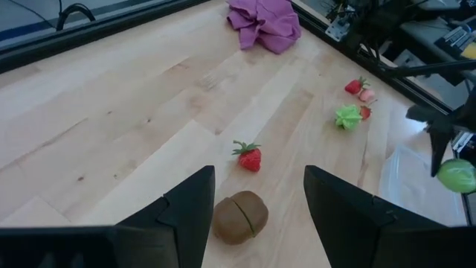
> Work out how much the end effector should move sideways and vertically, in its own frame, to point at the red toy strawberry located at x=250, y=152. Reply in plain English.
Aligning the claw with the red toy strawberry located at x=250, y=152 in the gripper's own frame takes 0.3 centimeters right and 8.2 centimeters down.
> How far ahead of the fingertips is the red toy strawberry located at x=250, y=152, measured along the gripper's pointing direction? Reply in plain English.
The red toy strawberry located at x=250, y=152 lies ahead of the gripper tips, along the gripper axis, by 21.4 centimeters.
